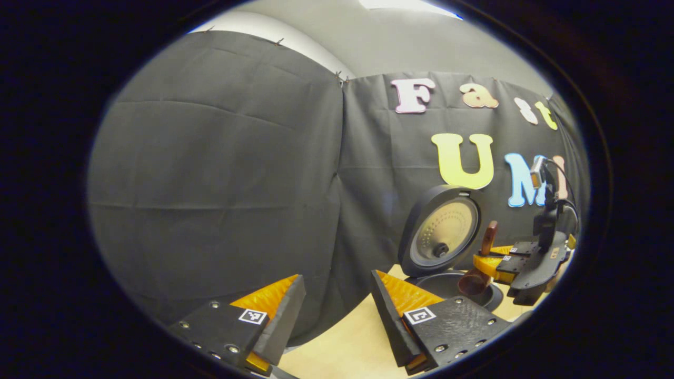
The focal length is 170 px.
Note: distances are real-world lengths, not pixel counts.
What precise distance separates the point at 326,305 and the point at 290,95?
153.9 centimetres

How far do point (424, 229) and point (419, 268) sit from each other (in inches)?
5.81

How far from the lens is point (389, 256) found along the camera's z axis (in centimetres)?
90.7

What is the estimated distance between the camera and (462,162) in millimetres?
730

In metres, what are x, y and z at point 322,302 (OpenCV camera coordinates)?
(-0.097, 0.826, 0.873)

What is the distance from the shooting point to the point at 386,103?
39.68 inches

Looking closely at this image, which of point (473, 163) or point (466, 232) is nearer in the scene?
point (466, 232)

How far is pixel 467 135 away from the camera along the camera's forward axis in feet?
2.361

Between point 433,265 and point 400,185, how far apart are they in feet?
1.931

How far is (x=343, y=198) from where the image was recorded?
104.5 cm

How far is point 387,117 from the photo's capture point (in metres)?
0.989

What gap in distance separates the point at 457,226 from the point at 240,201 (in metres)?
0.750

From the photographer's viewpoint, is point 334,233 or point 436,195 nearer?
point 436,195

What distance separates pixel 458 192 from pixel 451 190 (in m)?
0.028

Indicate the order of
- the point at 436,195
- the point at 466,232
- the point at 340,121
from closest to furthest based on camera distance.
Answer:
the point at 436,195 < the point at 466,232 < the point at 340,121

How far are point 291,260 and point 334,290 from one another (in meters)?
0.531

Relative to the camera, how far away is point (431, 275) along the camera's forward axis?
391mm

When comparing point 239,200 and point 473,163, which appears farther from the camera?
point 473,163

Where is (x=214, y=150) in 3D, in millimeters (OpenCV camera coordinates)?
(-463, -173, 492)

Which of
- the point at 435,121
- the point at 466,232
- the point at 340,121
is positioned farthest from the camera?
the point at 340,121

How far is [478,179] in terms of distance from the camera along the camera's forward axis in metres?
0.662

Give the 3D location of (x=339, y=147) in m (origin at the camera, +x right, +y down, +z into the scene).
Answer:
(0.014, -0.332, 1.076)

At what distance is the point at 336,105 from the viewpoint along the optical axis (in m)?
1.087
